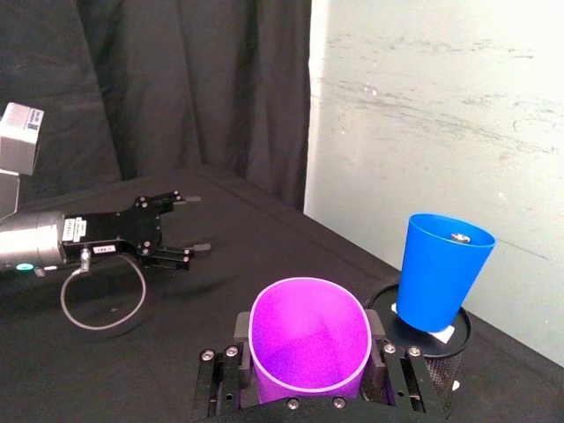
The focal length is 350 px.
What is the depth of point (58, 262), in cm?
36.1
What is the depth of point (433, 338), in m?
0.276
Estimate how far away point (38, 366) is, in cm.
36.1
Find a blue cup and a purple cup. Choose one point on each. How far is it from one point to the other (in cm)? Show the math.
Blue cup: pixel (447, 248), depth ≈ 24.1 cm
Purple cup: pixel (302, 317), depth ≈ 16.9 cm
Gap in the image plane ≈ 10.9 cm
Depth gap = 24.1 - 16.9 = 7.2 cm
Straight-line distance = sqrt(gap in the image plane^2 + depth gap^2) = sqrt(10.9^2 + 7.2^2) = 13.1 cm
